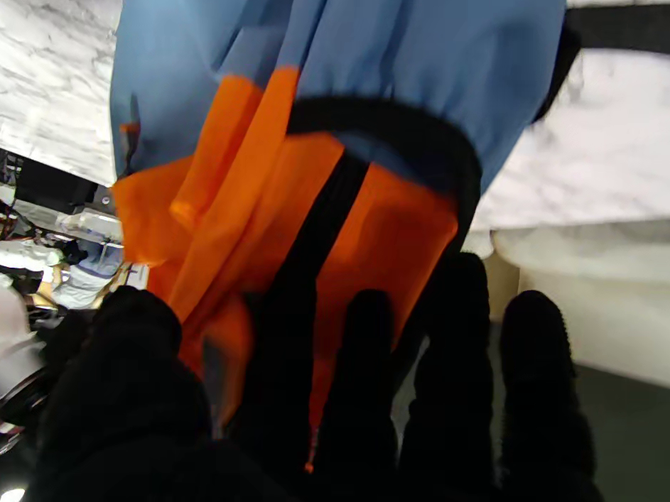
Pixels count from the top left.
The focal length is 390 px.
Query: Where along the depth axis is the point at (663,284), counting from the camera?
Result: 53.8 cm
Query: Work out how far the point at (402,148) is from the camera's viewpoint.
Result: 13.5 cm
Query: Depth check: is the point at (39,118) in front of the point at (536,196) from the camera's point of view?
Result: No
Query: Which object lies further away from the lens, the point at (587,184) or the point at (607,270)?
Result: The point at (607,270)
